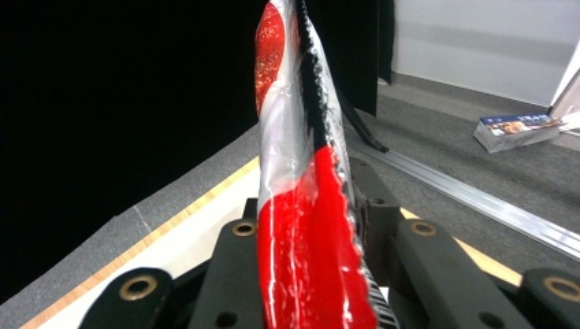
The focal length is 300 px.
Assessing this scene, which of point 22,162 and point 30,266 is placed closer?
point 22,162

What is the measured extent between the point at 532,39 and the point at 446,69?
1.215ft

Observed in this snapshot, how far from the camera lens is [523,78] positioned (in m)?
1.259

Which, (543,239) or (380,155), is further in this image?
(380,155)

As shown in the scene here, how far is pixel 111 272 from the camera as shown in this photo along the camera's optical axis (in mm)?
418

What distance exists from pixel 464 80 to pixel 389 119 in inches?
15.69

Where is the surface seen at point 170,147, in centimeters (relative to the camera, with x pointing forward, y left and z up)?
(136.9, 54.9, 7.7)

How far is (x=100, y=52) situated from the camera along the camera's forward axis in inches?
39.65

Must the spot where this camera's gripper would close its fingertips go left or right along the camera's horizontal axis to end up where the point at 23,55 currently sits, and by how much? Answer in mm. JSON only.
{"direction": "left", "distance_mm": 794}

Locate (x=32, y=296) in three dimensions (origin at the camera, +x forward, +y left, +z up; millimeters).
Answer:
(1145, 996, -513)

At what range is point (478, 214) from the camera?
3.435ft

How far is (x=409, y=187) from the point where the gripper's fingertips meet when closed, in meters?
1.186

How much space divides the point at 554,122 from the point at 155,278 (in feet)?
5.176

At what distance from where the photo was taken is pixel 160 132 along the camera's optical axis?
1304mm

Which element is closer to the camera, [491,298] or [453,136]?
[491,298]

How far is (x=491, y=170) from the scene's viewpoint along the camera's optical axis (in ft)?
3.840

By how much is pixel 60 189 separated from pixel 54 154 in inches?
6.05

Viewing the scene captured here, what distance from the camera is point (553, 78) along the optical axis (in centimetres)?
118.3

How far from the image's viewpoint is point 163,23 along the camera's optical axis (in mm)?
1107

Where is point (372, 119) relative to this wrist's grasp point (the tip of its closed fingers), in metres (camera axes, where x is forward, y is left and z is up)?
(1.455, -0.430, 0.239)

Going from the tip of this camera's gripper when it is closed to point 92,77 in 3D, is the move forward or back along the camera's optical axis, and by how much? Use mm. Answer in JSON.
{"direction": "forward", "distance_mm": 911}

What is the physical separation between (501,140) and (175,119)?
4.503 feet

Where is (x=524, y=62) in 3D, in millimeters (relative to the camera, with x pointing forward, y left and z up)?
(1222, -974, 421)

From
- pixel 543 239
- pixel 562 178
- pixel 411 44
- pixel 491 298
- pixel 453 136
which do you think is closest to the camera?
pixel 491 298

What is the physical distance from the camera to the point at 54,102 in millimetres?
975

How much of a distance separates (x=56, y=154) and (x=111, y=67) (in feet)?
1.196

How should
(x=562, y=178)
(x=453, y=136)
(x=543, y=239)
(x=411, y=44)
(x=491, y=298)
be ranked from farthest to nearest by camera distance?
1. (x=411, y=44)
2. (x=453, y=136)
3. (x=562, y=178)
4. (x=543, y=239)
5. (x=491, y=298)
